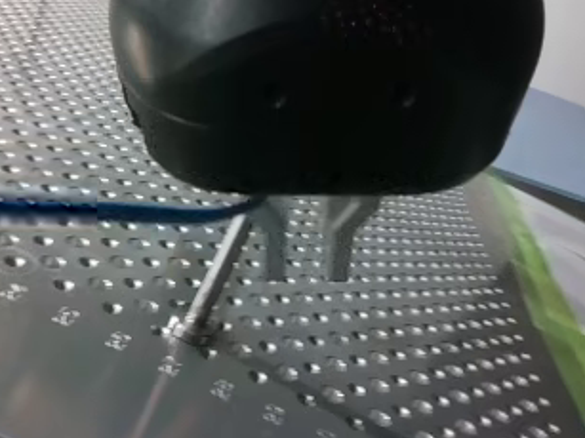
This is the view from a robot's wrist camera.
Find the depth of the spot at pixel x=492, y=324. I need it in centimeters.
34.8 centimeters.
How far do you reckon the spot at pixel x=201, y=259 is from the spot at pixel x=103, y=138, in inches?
4.8 inches.
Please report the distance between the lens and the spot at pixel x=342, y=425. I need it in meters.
0.210 meters.
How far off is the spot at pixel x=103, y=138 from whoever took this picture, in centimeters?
34.1 centimeters.
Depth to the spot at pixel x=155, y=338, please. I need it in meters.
0.206 meters.
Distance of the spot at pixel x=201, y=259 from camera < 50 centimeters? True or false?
True.
